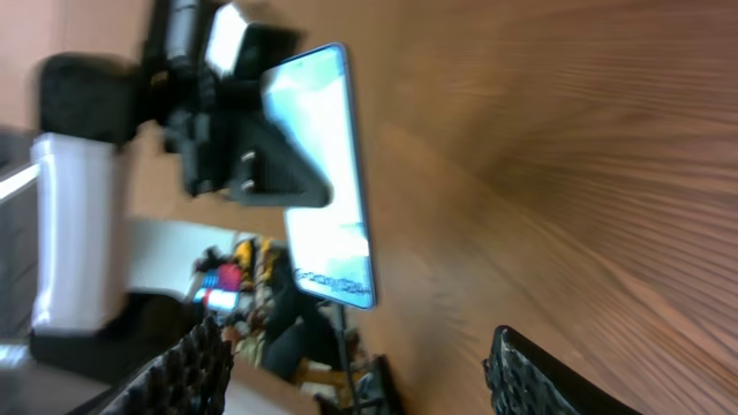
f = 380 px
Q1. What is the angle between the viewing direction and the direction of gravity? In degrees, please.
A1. Roughly 70 degrees.

